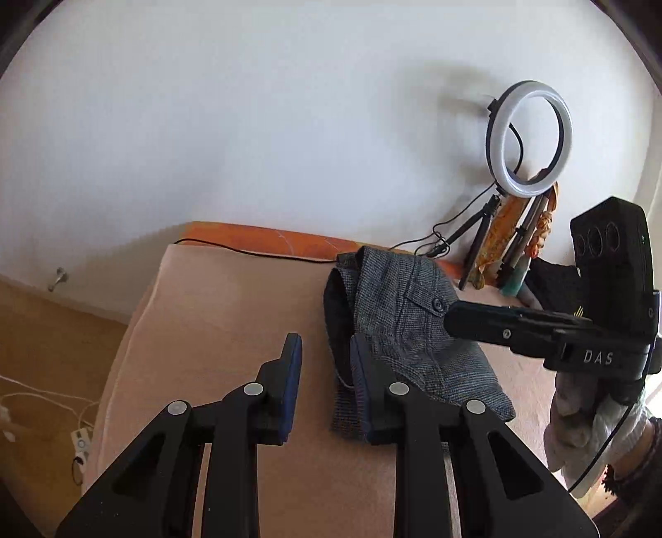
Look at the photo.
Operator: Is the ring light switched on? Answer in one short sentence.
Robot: No, the ring light appears to be off.
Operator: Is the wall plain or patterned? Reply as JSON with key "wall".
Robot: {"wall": "plain"}
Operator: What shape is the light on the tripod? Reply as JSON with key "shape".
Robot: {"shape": "ring"}
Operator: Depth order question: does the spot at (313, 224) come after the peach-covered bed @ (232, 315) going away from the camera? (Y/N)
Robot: Y.
